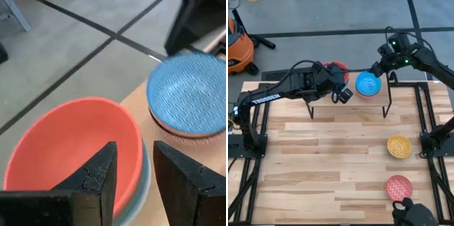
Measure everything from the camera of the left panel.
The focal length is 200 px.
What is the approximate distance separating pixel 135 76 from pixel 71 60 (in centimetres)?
74.2

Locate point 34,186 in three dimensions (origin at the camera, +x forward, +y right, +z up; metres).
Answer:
(0.241, -0.093, -0.088)

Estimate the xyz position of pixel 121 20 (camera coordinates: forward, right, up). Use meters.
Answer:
(2.244, 0.094, 1.022)

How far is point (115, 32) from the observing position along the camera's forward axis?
2.14 m

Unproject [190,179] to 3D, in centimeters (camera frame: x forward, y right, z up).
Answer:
(6.4, 2.5, -2.1)

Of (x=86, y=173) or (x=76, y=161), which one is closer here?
(x=86, y=173)

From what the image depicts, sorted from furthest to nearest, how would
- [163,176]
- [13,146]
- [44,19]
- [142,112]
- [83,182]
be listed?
[44,19] → [13,146] → [142,112] → [163,176] → [83,182]

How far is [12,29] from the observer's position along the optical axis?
2.76m

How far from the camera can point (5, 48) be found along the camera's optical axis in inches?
99.95

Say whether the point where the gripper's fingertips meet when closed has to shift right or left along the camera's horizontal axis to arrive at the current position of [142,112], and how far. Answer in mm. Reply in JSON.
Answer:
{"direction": "right", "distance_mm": 41}

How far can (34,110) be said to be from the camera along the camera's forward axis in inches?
71.35

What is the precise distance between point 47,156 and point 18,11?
279.3 cm

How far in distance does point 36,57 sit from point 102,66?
0.85 m

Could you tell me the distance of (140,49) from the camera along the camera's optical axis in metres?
1.90

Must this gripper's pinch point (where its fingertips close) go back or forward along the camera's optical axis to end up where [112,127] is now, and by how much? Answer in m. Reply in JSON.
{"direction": "forward", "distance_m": 0.139}

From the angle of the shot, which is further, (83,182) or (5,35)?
(5,35)

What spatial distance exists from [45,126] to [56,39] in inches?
92.58

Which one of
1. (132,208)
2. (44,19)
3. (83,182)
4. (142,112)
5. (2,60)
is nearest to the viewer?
(83,182)

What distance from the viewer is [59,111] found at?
0.826 ft

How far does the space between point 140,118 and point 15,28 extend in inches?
118.33

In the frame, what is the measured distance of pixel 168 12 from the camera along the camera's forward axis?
211.8cm

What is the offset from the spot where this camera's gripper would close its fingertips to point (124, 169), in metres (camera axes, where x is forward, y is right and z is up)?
(0.107, 0.001, -0.041)

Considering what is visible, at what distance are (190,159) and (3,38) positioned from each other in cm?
316.1

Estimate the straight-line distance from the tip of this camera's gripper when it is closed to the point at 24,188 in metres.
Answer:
0.18

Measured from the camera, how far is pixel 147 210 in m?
0.28

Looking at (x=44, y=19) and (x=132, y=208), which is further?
(x=44, y=19)

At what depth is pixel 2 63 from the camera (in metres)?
2.38
